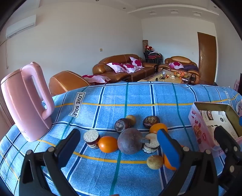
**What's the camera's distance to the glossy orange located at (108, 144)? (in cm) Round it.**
16 cm

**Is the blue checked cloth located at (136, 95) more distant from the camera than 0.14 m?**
yes

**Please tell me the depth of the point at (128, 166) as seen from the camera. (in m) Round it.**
0.13 m

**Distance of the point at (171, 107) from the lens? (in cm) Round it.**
24 cm

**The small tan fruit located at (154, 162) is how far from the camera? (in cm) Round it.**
12 cm

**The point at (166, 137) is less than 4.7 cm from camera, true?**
no

